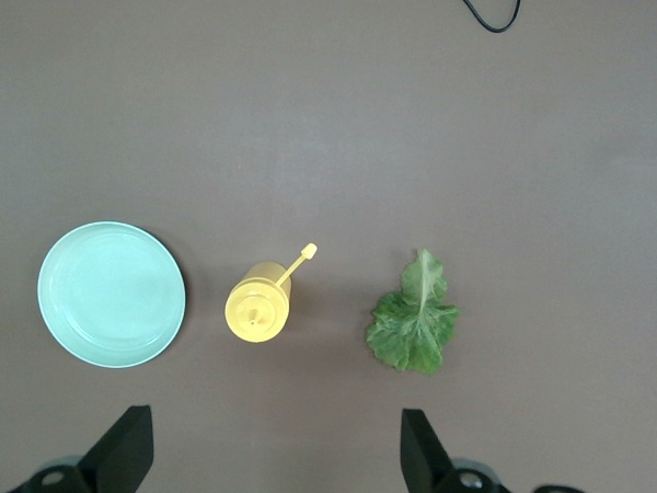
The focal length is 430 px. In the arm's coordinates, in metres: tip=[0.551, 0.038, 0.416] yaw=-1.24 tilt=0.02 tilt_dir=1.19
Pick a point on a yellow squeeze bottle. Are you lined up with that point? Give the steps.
Yellow squeeze bottle: at (256, 311)
Spot straight below the gripper: (304, 278)
Offset right in the image ≈ -0.042 m
Offset up in the image ≈ -0.010 m
Image right, in the arm's axes = (cos(yaw), sin(yaw)) = (cos(-1.24), sin(-1.24)) = (0.325, -0.946)
Image up, in the arm's axes = (-sin(yaw), cos(yaw)) = (0.946, 0.325)
Move = offset right × image right + offset up × image up = -0.042 × (0.325, -0.946) + (-0.010) × (0.946, 0.325) = (-0.023, 0.036) m
New position = tip + move = (0.551, 0.038) + (-0.023, 0.036) = (0.528, 0.074) m
Length of the move = √((-0.023)² + 0.036²) = 0.043 m
Lined up (within 0.02 m)? 0.043 ≥ 0.02, so no
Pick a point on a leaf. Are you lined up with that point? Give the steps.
Leaf: at (410, 331)
Spot straight below the gripper: (304, 278)
Offset right in the image ≈ 0.142 m
Offset up in the image ≈ -0.072 m
Image right, in the arm's axes = (cos(yaw), sin(yaw)) = (cos(-1.24), sin(-1.24)) = (0.325, -0.946)
Image up, in the arm's axes = (-sin(yaw), cos(yaw)) = (0.946, 0.325)
Move = offset right × image right + offset up × image up = 0.142 × (0.325, -0.946) + (-0.072) × (0.946, 0.325) = (-0.022, -0.158) m
New position = tip + move = (0.551, 0.038) + (-0.022, -0.158) = (0.529, -0.120) m
Length of the move = √((-0.022)² + (-0.158)²) = 0.160 m
Lined up (within 0.02 m)? 0.160 ≥ 0.02, so no
